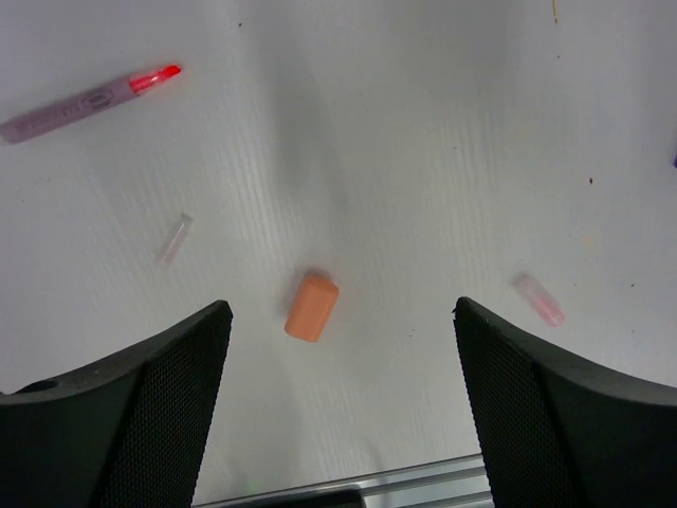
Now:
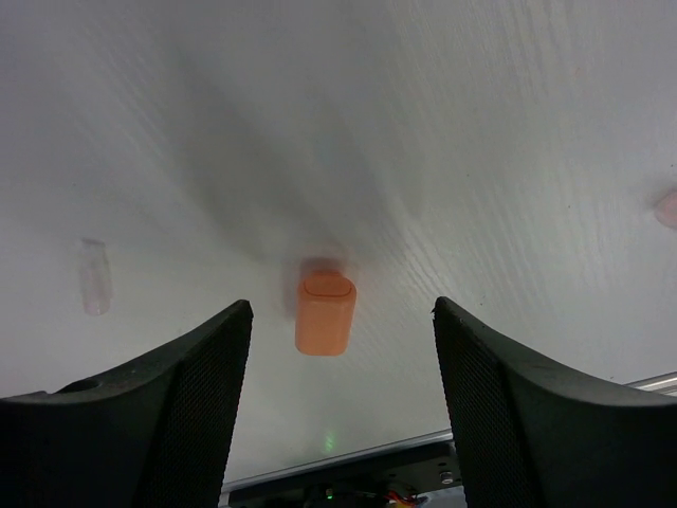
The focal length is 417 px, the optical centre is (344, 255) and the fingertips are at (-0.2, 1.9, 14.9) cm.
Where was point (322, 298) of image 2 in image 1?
[316, 286]
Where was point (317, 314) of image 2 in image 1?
[311, 298]
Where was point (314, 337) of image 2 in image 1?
[302, 318]
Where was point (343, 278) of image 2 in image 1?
[331, 283]
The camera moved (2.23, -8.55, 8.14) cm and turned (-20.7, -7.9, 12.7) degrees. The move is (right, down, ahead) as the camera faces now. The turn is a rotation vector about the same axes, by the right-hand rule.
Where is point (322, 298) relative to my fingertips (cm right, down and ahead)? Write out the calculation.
In image 1: (316, 286)
Lens distortion: small
Corrected for the turn = (316, 286) rotated by (20.7, 7.9, -12.7) degrees = (364, 132)
Shift in y = 132 − 298 = -166 px
Pixels from centre = 132 − 255 = -123 px
Depth = (focal length × move down − pixels from centre × move ahead) ÷ shift = (417 × (-8.55) − (-123) × 8.14) ÷ (-166) = (-3565.35 − (-1001.22)) ÷ (-166) = -2564.13 ÷ (-166) = 15.4 cm
Right of the camera = (x − centre x) × depth ÷ focal length = (322 − 344) × 15.4 ÷ 417 = -0.8 cm
Down from the camera = (y − centre y) × depth ÷ focal length = (298 − 255) × 15.4 ÷ 417 = 1.6 cm
Offset = (right, down, depth) − fingertips = (-0.8, 1.6, 15.4) − (-0.2, 1.9, 14.9) = (-0.6, -0.3, 0.5) cm
Between the fingers? maybe
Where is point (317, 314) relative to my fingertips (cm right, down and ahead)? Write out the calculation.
In image 1: (311, 298)
Lens distortion: small
Corrected for the turn = (311, 298) rotated by (20.7, 7.9, -12.7) degrees = (362, 146)
Shift in y = 146 − 314 = -168 px
Pixels from centre = 146 − 255 = -109 px
Depth = (focal length × move down − pixels from centre × move ahead) ÷ shift = (417 × (-8.55) − (-109) × 8.14) ÷ (-168) = (-3565.35 − (-887.26)) ÷ (-168) = -2678.09 ÷ (-168) = 15.9 cm
Right of the camera = (x − centre x) × depth ÷ focal length = (317 − 344) × 15.9 ÷ 417 = -1.0 cm
Down from the camera = (y − centre y) × depth ÷ focal length = (314 − 255) × 15.9 ÷ 417 = 2.2 cm
Offset = (right, down, depth) − fingertips = (-1.0, 2.2, 15.9) − (-0.2, 1.9, 14.9) = (-0.8, 0.3, 1.0) cm
Between the fingers? maybe
